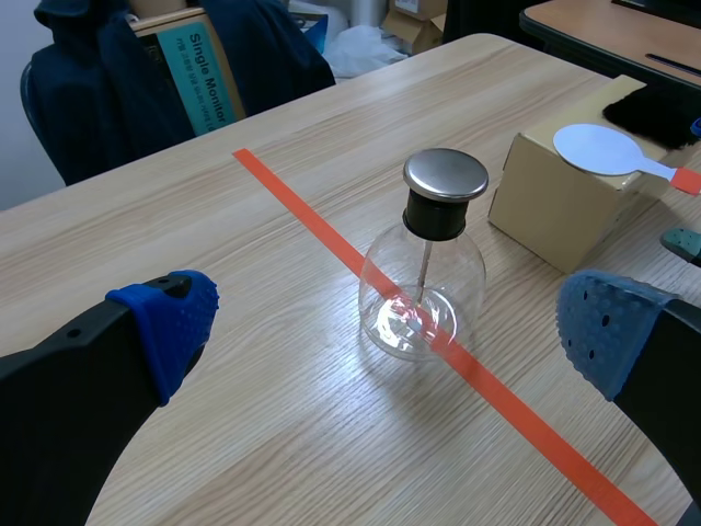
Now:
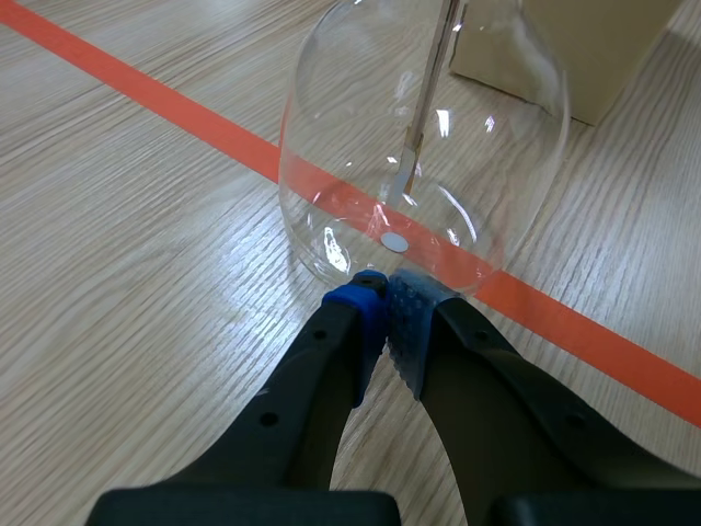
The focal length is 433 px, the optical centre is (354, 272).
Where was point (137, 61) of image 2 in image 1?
[309, 198]
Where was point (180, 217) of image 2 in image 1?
[314, 292]
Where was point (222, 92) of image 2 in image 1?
[348, 224]
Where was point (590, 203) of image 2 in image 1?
[540, 324]
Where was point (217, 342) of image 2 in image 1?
[318, 355]
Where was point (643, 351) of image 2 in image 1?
[529, 410]
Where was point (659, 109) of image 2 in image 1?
[624, 268]
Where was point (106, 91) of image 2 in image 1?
[291, 215]
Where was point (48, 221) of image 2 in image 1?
[257, 284]
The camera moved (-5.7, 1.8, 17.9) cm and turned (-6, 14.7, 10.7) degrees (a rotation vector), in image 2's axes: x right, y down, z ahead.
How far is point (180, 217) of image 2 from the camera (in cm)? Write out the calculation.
Same point in image 1: (314, 292)
Lens distortion: small
Corrected for the turn = (314, 292) rotated by (6, -14.7, -10.7) degrees = (198, 265)
Parallax in y = 265 - 217 = 48 px
Pixels from centre = 265 - 272 = -7 px
Depth = (focal length * move down - pixels from centre * move ahead) / parallax = (433 * 1.8 - (-7) * 17.9) / 48 = (779.4 - (-125.3)) / 48 = 904.7 / 48 = 18.8 cm
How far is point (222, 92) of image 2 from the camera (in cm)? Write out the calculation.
Same point in image 1: (348, 224)
Lens distortion: small
Corrected for the turn = (348, 224) rotated by (6, -14.7, -10.7) degrees = (219, 187)
Parallax in y = 187 - 92 = 95 px
Pixels from centre = 187 - 272 = -85 px
Depth = (focal length * move down - pixels from centre * move ahead) / parallax = (433 * 1.8 - (-85) * 17.9) / 95 = (779.4 - (-1521.5)) / 95 = 2300.9 / 95 = 24.2 cm
